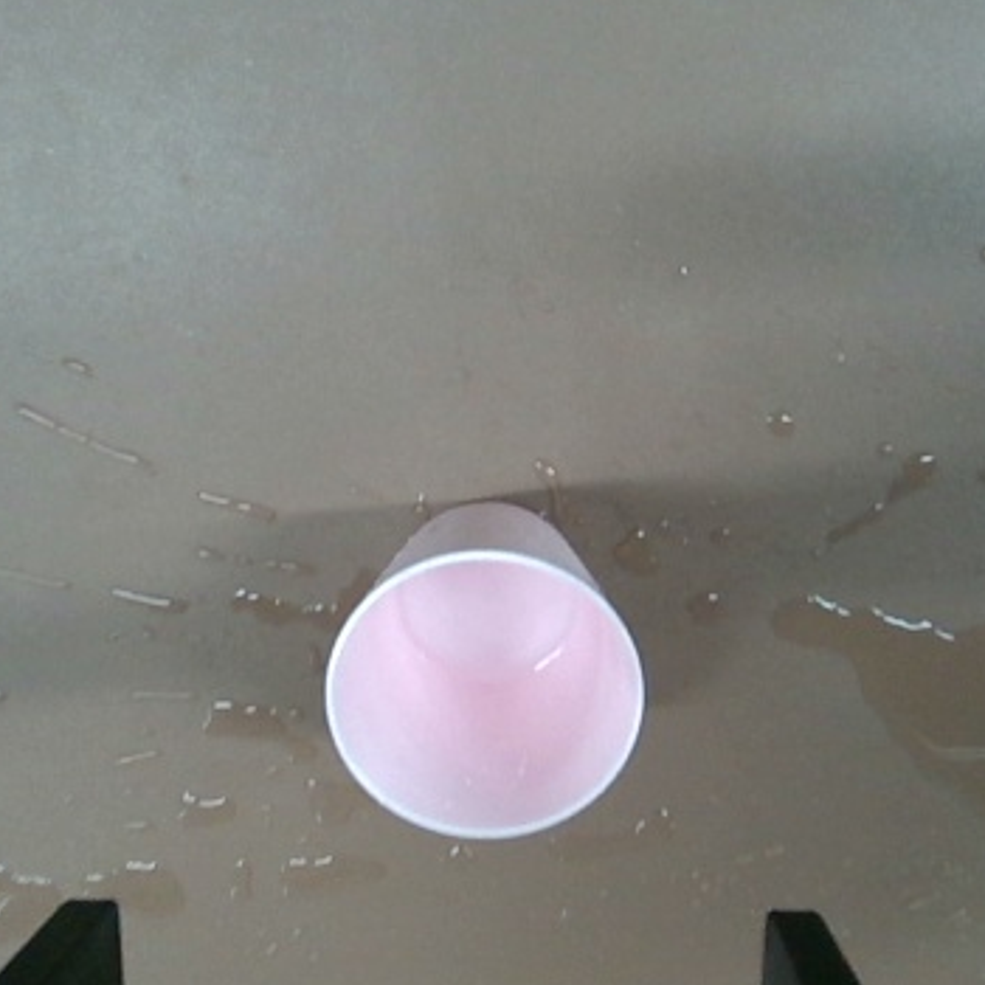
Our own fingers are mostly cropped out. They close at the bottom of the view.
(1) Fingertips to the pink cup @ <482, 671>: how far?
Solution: 7.3in
